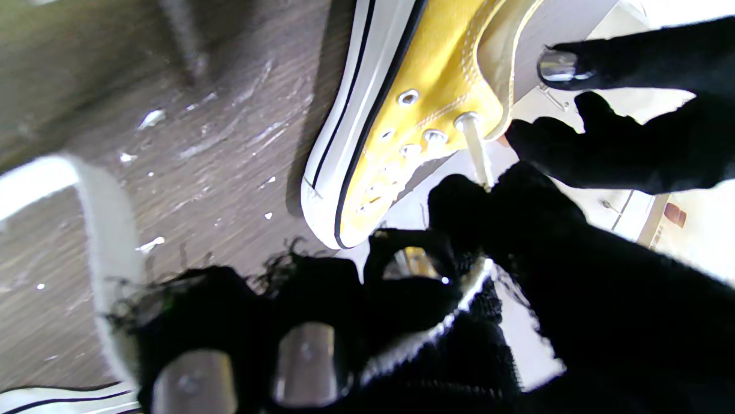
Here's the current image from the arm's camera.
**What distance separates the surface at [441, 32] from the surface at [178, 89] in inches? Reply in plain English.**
The surface at [441, 32] and the surface at [178, 89] sit about 3.4 in from each other.

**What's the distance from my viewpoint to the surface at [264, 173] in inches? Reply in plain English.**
From the lens, the surface at [264, 173] is about 6.7 in away.

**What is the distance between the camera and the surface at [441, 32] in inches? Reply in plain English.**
The surface at [441, 32] sits 4.5 in from the camera.

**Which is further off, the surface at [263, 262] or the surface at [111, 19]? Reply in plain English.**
Of the surface at [263, 262] and the surface at [111, 19], the more distant from the viewpoint is the surface at [263, 262].

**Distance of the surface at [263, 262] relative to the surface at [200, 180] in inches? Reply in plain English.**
The surface at [263, 262] lies at a distance from the surface at [200, 180] of about 5.9 in.

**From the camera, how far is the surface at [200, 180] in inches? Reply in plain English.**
The estimated depth of the surface at [200, 180] from the camera is 5.3 in.

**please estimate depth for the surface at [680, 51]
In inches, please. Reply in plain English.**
The photo places the surface at [680, 51] at a depth of 5.0 in.

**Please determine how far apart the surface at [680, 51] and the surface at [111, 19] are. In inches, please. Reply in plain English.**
The estimated distance from the surface at [111, 19] to the surface at [680, 51] is 7.3 in.

